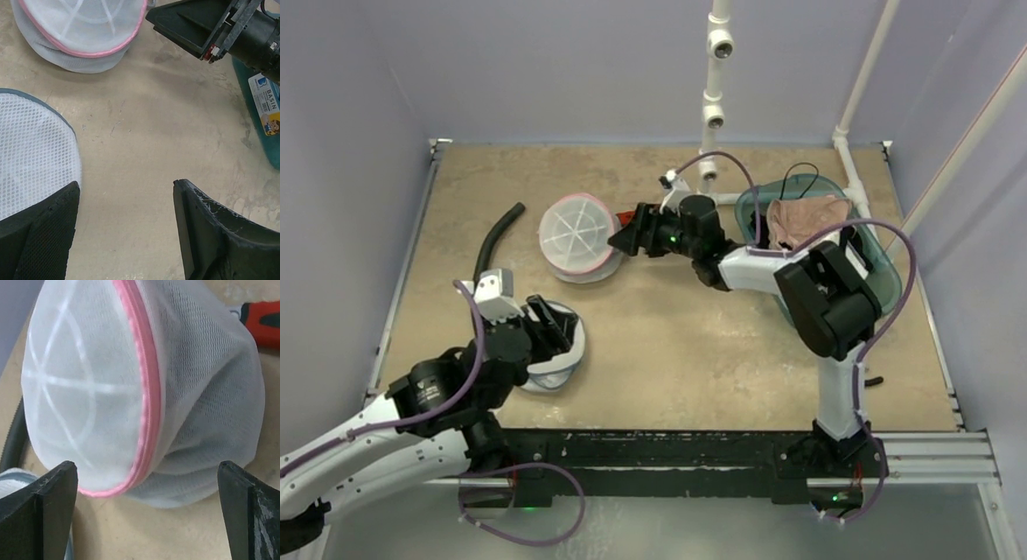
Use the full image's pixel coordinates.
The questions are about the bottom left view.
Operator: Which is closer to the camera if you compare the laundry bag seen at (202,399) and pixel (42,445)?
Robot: The laundry bag seen at (202,399)
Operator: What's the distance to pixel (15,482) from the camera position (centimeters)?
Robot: Approx. 32.8 centimeters
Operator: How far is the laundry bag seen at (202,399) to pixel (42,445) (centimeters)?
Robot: Approx. 11.6 centimeters
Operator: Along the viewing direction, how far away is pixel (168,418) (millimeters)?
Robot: Approx. 155 millimeters
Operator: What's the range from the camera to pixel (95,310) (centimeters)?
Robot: Approx. 15.5 centimeters
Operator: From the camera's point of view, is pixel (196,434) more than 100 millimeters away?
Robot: Yes
